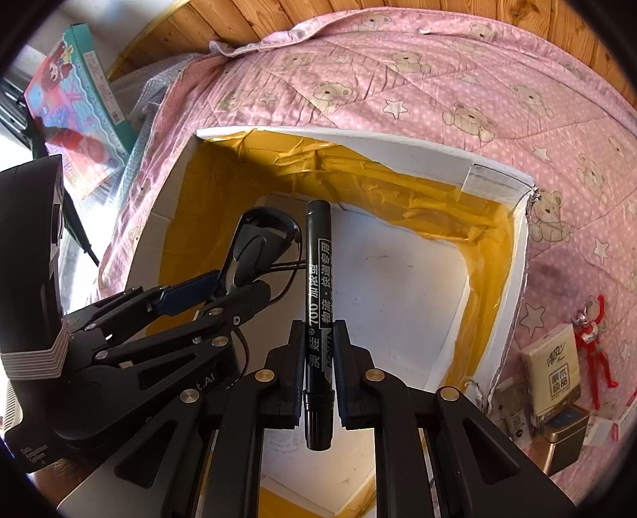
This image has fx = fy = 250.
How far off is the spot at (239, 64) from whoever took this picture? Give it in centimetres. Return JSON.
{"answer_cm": 36}

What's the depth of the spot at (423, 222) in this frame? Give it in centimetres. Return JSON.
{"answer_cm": 17}

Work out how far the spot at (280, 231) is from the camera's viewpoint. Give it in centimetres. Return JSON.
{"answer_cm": 16}

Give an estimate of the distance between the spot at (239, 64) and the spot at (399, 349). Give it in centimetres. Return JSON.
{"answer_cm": 55}

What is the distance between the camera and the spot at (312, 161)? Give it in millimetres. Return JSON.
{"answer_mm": 146}

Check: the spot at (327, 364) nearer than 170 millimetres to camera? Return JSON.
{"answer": true}

